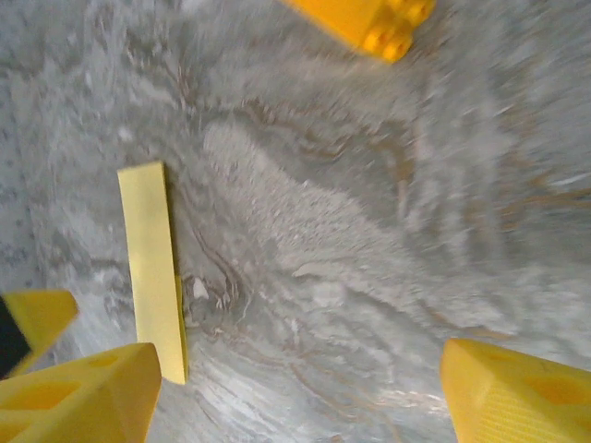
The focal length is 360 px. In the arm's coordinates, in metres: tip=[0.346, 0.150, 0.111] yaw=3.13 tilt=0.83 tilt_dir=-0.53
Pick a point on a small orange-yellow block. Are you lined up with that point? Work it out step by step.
Small orange-yellow block: at (376, 27)
Where the gripper would land if lowered straight down: (442, 288)
Offset right in the image ~ -0.014 m
Offset up in the image ~ 0.108 m
Image right, in the arm's axes = (cos(yaw), sin(yaw)) = (cos(3.13), sin(3.13)) = (-1.000, 0.012)
Image up, in the arm's axes = (-sin(yaw), cos(yaw)) = (-0.012, -1.000)
Move = offset right * image right + offset up * image up = -0.014 * (-1.000, 0.012) + 0.108 * (-0.012, -1.000) = (0.013, -0.108) m
Target = tip + move = (0.346, 0.150) + (0.013, -0.108) = (0.359, 0.042) m
Distance to move = sqrt(0.013**2 + (-0.108)**2) = 0.109 m
Lined up (within 0.02 m)? 0.109 >= 0.02, so no
